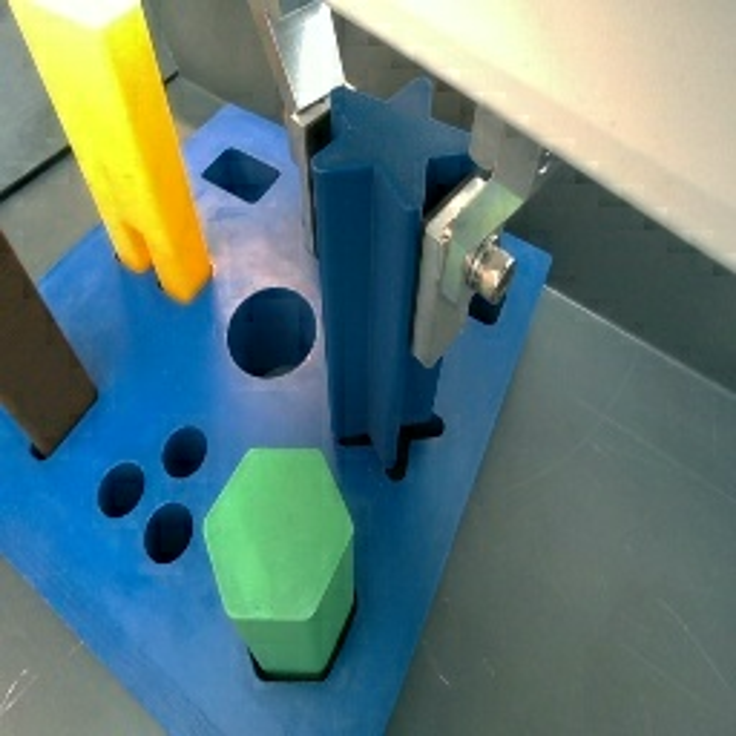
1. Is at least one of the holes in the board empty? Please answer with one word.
Yes
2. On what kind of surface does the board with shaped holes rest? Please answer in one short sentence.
The board rests on a smooth grey surface with some scratches.
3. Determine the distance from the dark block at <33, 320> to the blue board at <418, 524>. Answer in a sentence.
The distance is about 15.6 cm.
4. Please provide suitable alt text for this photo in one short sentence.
A metal gripper holds a star-shaped peg at a board with shaped holes and other colourful pegs.
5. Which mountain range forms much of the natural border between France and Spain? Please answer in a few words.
The Pyrenees
